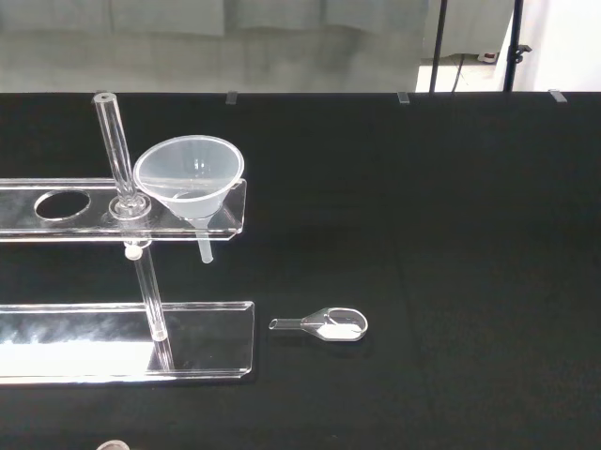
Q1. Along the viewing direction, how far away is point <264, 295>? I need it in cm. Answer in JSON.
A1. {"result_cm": 66.5}

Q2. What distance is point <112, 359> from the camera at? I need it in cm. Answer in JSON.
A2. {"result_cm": 59.3}

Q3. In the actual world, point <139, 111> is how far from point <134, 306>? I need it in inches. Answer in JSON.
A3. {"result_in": 17.6}

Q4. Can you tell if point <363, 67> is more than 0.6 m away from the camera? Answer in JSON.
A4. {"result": true}

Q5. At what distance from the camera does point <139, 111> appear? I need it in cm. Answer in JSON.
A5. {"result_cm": 98.0}

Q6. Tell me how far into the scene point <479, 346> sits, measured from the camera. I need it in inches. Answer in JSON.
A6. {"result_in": 24.3}

